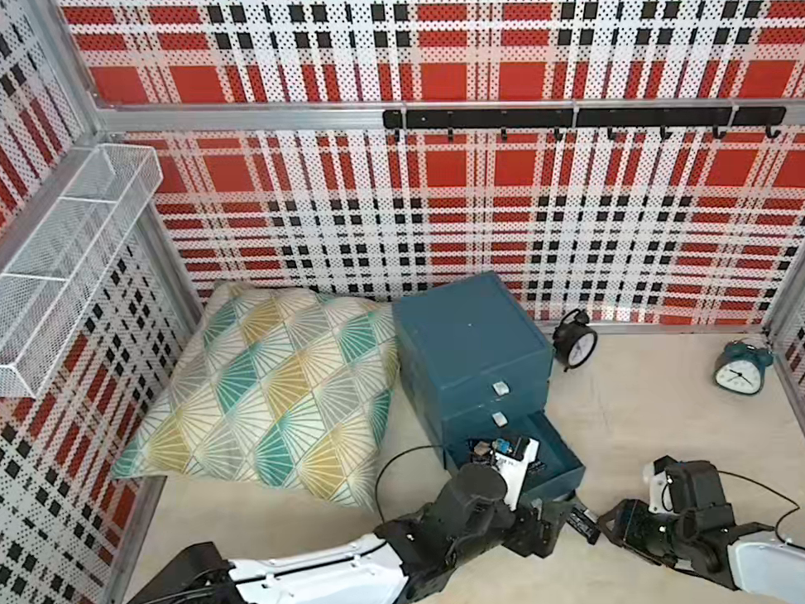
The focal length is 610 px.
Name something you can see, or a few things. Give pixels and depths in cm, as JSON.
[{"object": "teal drawer cabinet", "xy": [476, 367], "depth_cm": 87.4}, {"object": "teal bottom drawer", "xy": [555, 465], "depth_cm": 102.2}, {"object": "teal alarm clock", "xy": [741, 367], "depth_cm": 110.4}, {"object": "black alarm clock", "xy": [574, 341], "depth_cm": 112.1}, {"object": "patterned green yellow pillow", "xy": [281, 385], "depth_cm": 94.4}]
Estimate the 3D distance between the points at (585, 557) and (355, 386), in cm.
44.8
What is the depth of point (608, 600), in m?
0.889
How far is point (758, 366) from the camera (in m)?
1.082
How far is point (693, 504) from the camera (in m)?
0.742
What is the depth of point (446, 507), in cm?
63.9
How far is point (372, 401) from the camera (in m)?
0.982
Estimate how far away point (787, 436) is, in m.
1.073
